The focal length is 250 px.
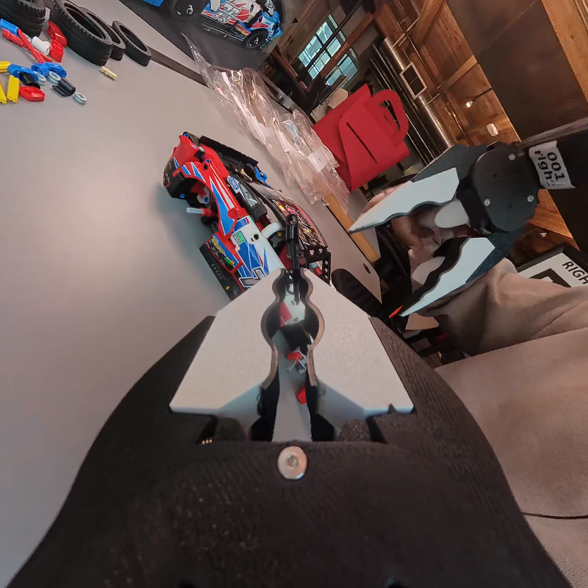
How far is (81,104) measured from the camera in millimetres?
201

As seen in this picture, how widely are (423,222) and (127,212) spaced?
0.26 meters

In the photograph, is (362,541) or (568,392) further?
(568,392)

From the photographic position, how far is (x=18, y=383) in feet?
0.32

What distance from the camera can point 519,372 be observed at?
282 mm

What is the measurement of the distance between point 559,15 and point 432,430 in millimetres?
4549

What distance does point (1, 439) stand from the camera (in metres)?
0.09

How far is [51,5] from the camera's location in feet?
0.78

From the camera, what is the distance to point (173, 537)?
0.134 ft

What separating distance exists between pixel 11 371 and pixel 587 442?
38.2 centimetres

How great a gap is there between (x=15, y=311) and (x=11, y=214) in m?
0.06

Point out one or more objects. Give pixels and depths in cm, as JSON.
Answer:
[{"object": "dark box", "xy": [238, 19], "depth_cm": 46.8}, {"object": "grey table", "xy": [95, 254], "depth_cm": 14.7}]

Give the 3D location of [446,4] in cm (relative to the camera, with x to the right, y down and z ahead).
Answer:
(256.4, -487.8, 416.0)

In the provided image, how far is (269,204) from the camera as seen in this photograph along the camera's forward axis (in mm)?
209

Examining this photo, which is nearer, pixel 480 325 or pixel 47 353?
pixel 47 353

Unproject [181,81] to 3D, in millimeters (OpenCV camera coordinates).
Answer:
(-176, -332, 385)

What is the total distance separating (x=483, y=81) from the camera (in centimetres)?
439.7

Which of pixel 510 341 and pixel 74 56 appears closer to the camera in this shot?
pixel 74 56
